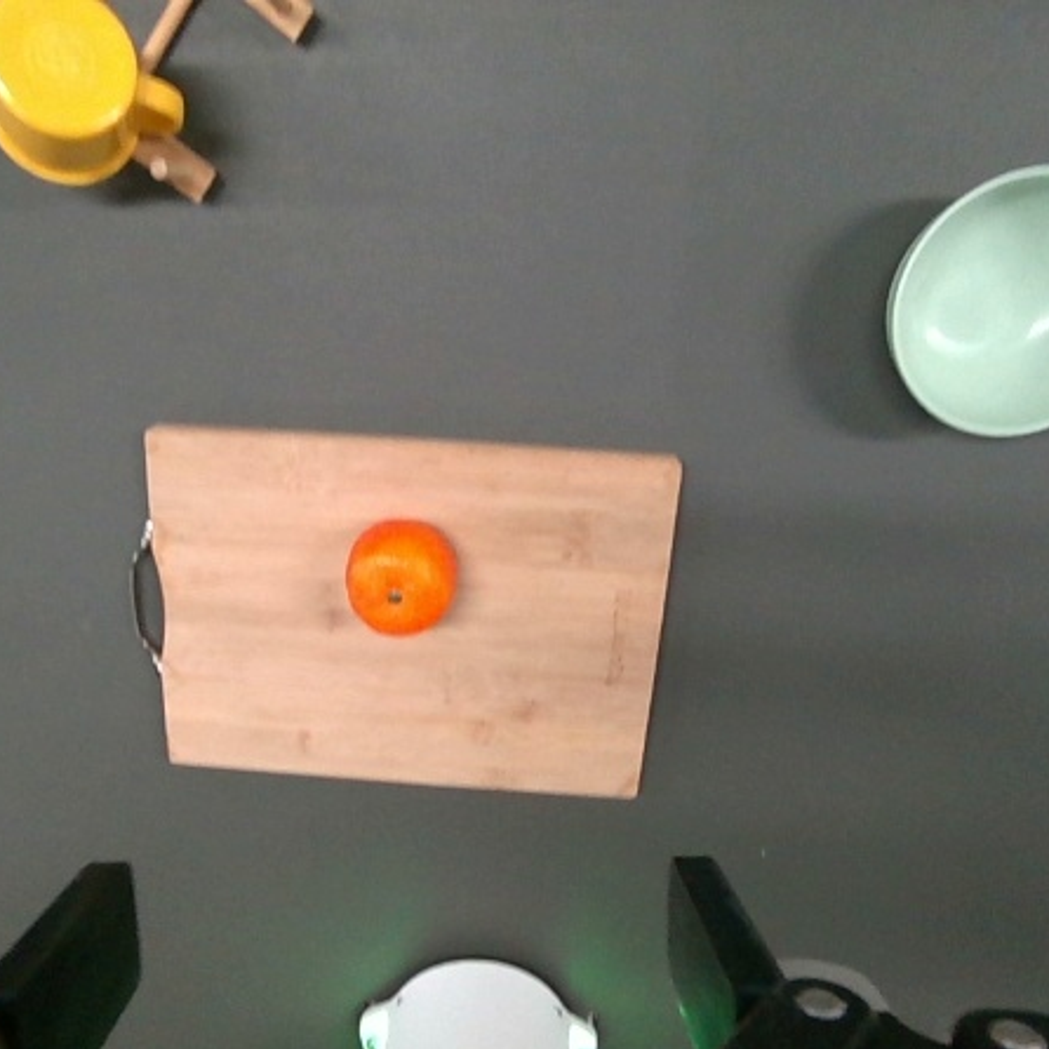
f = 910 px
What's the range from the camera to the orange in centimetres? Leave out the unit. 52.6
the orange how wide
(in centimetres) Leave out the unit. 6.5
